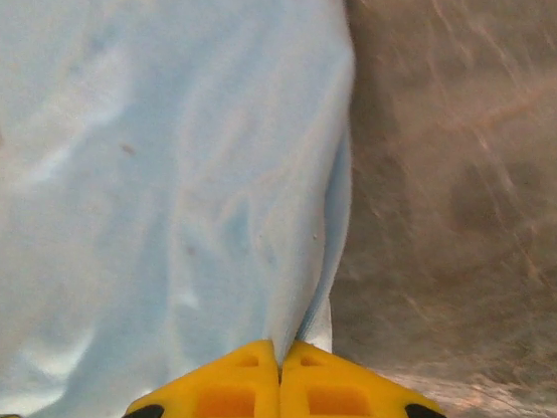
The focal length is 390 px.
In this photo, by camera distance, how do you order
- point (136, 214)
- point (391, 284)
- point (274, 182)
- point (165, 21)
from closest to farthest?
point (391, 284), point (274, 182), point (165, 21), point (136, 214)

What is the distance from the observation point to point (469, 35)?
134mm

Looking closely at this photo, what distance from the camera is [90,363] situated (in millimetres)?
230

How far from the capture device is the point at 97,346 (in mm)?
230

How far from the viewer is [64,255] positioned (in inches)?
9.66

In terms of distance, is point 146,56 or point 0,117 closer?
point 146,56

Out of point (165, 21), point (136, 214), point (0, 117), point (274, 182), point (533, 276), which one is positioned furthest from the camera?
point (0, 117)

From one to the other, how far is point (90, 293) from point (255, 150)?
0.459ft

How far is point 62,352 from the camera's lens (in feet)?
0.788

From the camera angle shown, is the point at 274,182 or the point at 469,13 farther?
the point at 274,182

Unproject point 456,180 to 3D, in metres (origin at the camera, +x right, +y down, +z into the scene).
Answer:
(0.062, -0.010, 0.136)

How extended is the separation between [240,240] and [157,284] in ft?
0.200

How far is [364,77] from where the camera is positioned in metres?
0.151

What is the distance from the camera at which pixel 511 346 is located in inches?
5.08

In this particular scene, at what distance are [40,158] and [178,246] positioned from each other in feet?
0.379

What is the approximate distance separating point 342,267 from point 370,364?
39 millimetres

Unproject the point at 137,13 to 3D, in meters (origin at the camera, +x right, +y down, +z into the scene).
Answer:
(-0.074, -0.102, 0.205)

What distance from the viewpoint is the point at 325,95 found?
0.524 feet

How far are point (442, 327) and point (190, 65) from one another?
6.46 inches

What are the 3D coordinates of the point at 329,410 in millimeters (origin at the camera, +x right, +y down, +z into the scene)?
(9, 37, 71)

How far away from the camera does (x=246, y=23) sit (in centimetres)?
18.1

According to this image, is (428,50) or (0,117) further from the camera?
(0,117)

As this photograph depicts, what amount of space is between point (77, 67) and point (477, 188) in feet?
0.723
